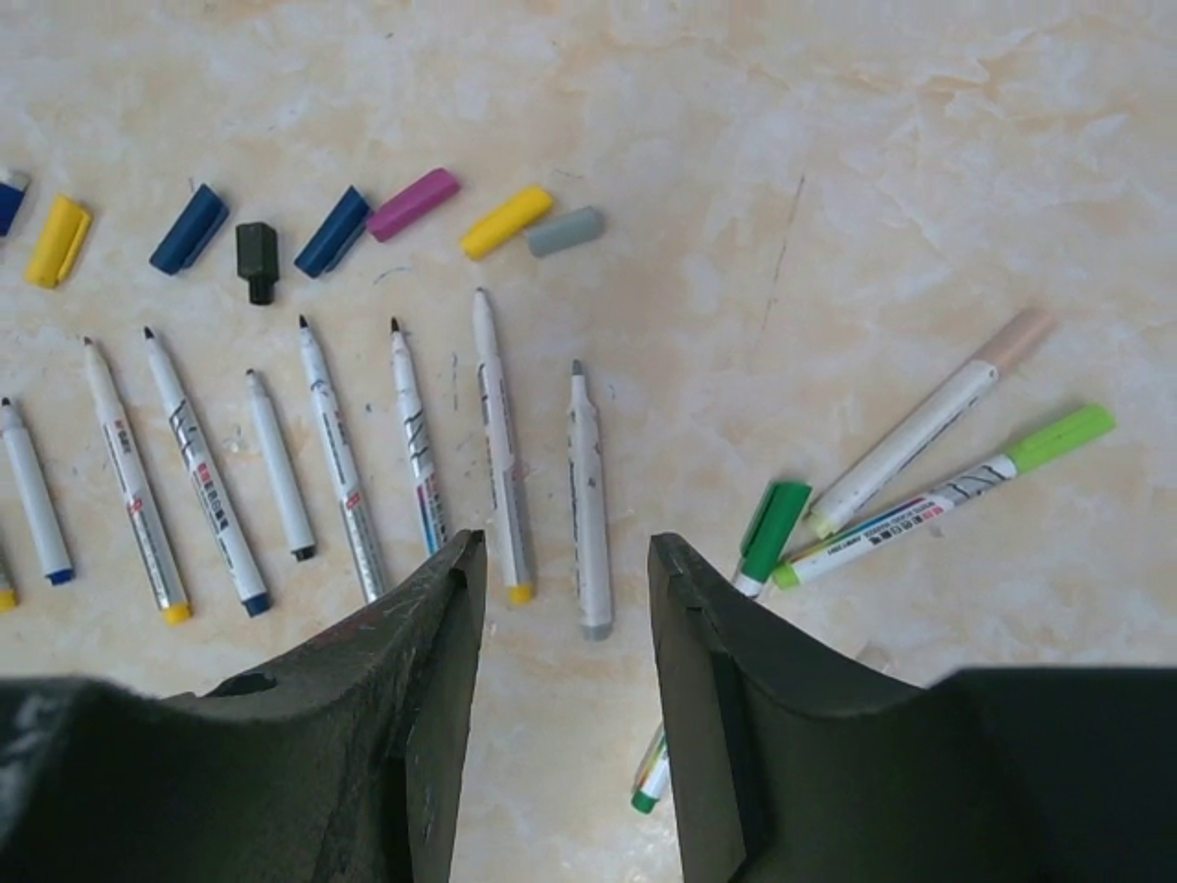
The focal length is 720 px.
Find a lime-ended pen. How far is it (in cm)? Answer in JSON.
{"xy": [1080, 427], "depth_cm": 27.0}
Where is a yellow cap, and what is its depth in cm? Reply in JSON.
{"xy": [528, 203], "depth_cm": 29.6}
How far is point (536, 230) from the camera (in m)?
0.30
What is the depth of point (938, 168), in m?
0.29
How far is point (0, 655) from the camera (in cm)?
31.4
